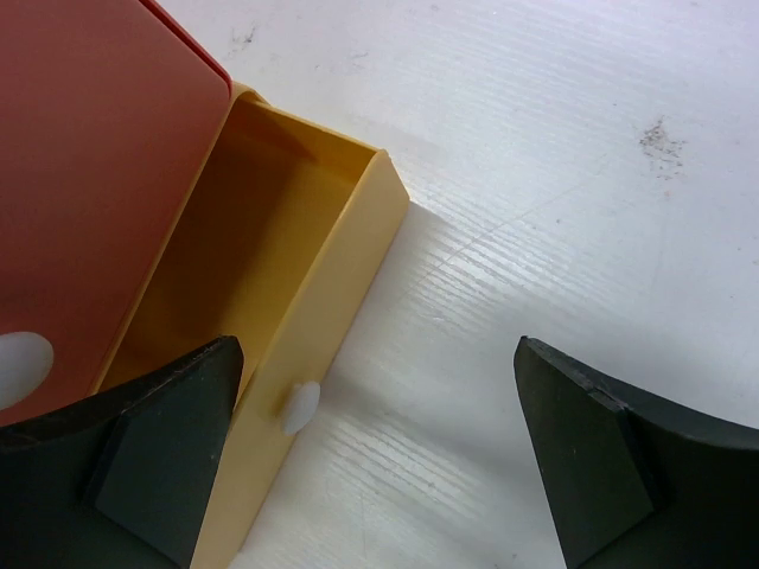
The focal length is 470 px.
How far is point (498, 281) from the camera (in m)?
0.191
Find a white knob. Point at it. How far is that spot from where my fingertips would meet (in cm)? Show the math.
Where the fingertips would meet: at (375, 348), depth ≈ 14.9 cm
White knob: at (301, 406), depth ≈ 17.3 cm
Forward = object depth - fingertip depth = 17.3 - 14.9 = 2.4 cm
Right of the fingertips ≈ -2.7 cm
Down from the fingertips ≈ 2.5 cm
Total distance = √(forward² + right² + down²) = √(2.4² + (-2.7)² + 2.5²) = 4.4 cm
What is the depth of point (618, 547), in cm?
8.4
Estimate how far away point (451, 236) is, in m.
0.197
